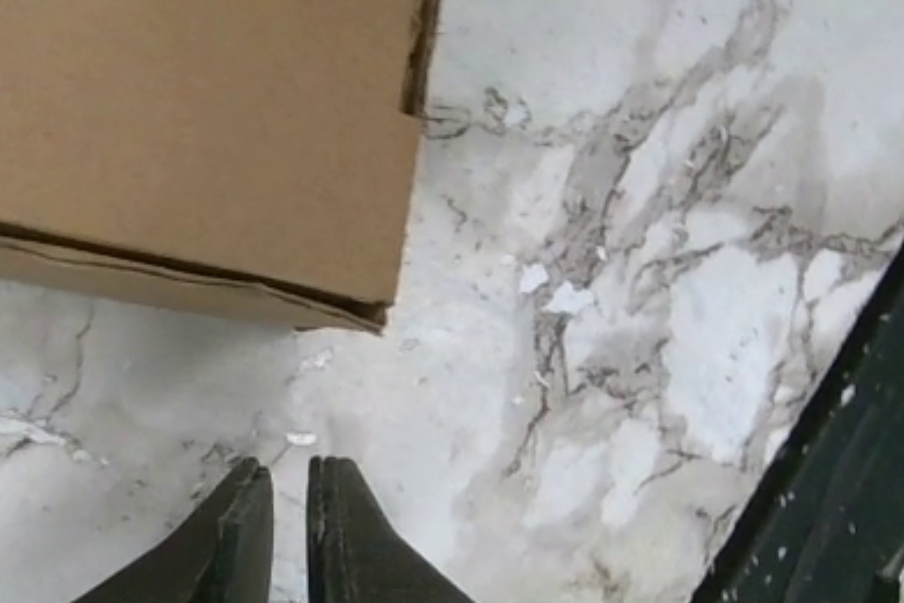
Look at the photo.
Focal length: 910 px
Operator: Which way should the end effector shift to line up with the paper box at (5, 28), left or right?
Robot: left
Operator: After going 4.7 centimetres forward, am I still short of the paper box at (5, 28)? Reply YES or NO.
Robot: NO
